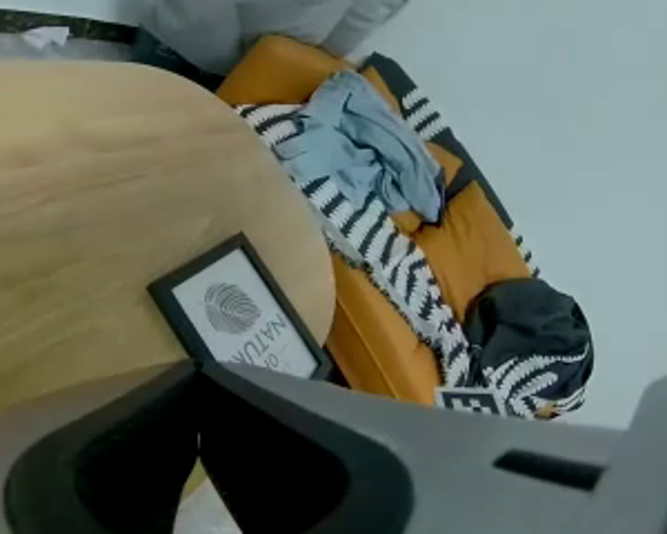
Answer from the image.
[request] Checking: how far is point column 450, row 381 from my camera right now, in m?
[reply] 0.899 metres
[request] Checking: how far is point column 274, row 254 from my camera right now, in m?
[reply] 0.450 metres
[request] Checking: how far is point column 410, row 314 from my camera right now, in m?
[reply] 0.874 metres
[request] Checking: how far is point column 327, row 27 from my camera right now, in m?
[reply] 0.752 metres
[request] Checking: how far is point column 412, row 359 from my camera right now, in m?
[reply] 0.847 metres
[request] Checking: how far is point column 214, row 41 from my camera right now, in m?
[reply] 0.685 metres
